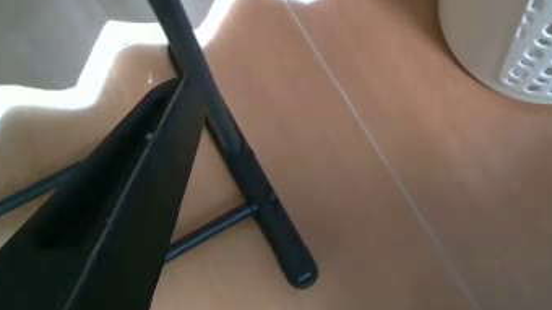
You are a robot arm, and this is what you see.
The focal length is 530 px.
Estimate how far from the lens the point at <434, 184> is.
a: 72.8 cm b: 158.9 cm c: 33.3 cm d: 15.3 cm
a

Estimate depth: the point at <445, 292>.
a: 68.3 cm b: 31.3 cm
a

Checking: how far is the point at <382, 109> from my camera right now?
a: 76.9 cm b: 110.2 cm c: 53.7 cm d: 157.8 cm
a

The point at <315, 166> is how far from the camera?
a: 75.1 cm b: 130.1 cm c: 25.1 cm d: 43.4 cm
a

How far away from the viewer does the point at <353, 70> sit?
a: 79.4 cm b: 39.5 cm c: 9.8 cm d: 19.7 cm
a

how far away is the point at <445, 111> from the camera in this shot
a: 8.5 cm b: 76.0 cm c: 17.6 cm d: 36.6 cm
b

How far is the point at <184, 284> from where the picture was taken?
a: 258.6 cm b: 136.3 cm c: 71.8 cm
c

